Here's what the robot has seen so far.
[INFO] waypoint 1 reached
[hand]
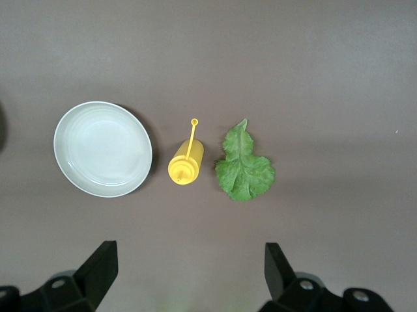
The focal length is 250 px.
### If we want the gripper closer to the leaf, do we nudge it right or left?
right

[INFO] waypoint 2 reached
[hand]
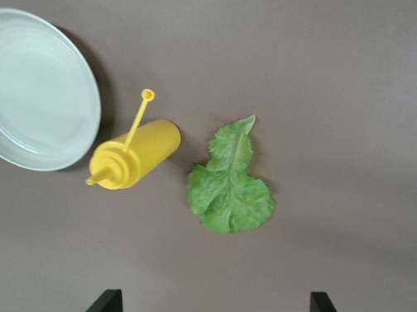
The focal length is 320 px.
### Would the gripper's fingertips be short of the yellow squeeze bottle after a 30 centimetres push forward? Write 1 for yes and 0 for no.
0

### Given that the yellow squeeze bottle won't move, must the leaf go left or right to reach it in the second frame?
left

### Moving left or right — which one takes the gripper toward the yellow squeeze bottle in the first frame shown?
left

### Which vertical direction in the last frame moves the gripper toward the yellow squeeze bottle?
up

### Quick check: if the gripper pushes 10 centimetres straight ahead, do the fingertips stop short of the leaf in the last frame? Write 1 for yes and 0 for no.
1

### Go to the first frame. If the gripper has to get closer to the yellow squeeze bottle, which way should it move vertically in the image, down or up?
up

